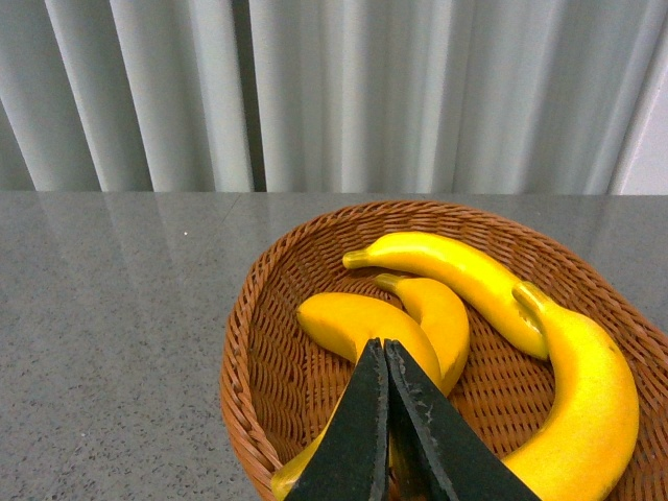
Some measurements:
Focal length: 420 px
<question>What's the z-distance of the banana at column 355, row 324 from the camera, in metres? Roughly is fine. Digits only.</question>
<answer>0.26</answer>
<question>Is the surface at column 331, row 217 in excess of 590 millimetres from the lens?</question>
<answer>no</answer>
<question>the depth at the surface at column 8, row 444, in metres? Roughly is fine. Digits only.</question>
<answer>0.26</answer>
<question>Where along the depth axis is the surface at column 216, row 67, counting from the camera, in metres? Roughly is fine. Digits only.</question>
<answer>0.55</answer>
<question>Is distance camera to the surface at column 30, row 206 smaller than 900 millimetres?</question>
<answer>yes</answer>
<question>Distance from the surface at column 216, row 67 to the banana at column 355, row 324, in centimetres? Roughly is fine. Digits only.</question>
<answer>45</answer>
